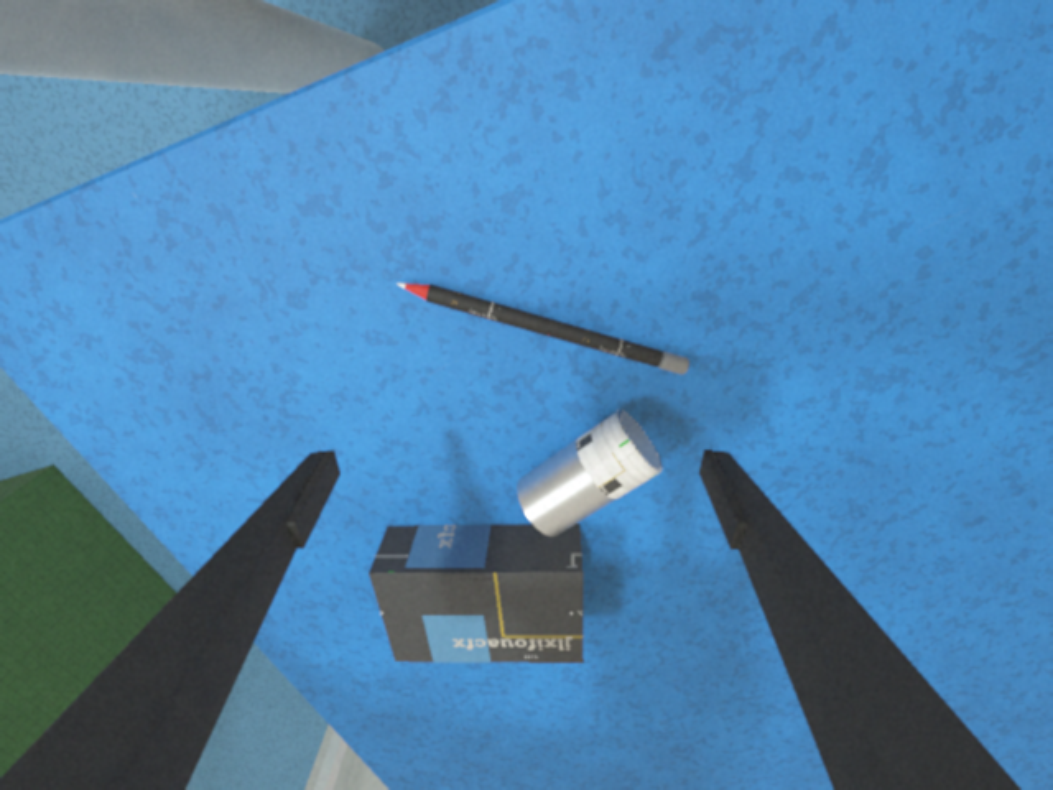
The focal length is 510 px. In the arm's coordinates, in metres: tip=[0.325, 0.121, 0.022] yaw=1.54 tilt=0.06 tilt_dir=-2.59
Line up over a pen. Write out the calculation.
Pen: at (548, 326)
Where the gripper would land: (530, 336)
Error right in the picture: about 0.009 m
Error up in the picture: about 0.008 m
Picture right, in the arm's axes = (cos(yaw), sin(yaw)) = (cos(1.54), sin(1.54)) = (0.031, 1.000)
Picture up, in the arm's axes = (-sin(yaw), cos(yaw)) = (-1.000, 0.031)
Move = error right * picture right + error up * picture up = 0.009 * (0.031, 1.000) + 0.008 * (-1.000, 0.031) = (-0.008, 0.009) m
New position = tip + move = (0.325, 0.121) + (-0.008, 0.009) = (0.317, 0.130) m
Distance to move = sqrt((-0.008)^2 + 0.009^2) = 0.012 m
Lined up to begin with (within 0.02 m)? 0.012 < 0.02, so yes
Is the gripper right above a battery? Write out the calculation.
Battery: at (588, 474)
Where the gripper would land: (530, 336)
Error right in the picture: about 0.027 m
Error up in the picture: about -0.052 m
Picture right, in the arm's axes = (cos(yaw), sin(yaw)) = (cos(1.54), sin(1.54)) = (0.031, 1.000)
Picture up, in the arm's axes = (-sin(yaw), cos(yaw)) = (-1.000, 0.031)
Move = error right * picture right + error up * picture up = 0.027 * (0.031, 1.000) + (-0.052) * (-1.000, 0.031) = (0.053, 0.025) m
New position = tip + move = (0.325, 0.121) + (0.053, 0.025) = (0.378, 0.146) m
Distance to move = sqrt(0.053^2 + 0.025^2) = 0.059 m
Lined up (within 0.02 m)? 0.059 >= 0.02, so no
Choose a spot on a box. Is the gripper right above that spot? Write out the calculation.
Box: at (481, 593)
Where the gripper would land: (530, 336)
Error right in the picture: about -0.024 m
Error up in the picture: about -0.125 m
Picture right, in the arm's axes = (cos(yaw), sin(yaw)) = (cos(1.54), sin(1.54)) = (0.031, 1.000)
Picture up, in the arm's axes = (-sin(yaw), cos(yaw)) = (-1.000, 0.031)
Move = error right * picture right + error up * picture up = -0.024 * (0.031, 1.000) + (-0.125) * (-1.000, 0.031) = (0.124, -0.028) m
New position = tip + move = (0.325, 0.121) + (0.124, -0.028) = (0.449, 0.093) m
Distance to move = sqrt(0.124^2 + (-0.028)^2) = 0.127 m
Lined up (within 0.02 m)? 0.127 >= 0.02, so no
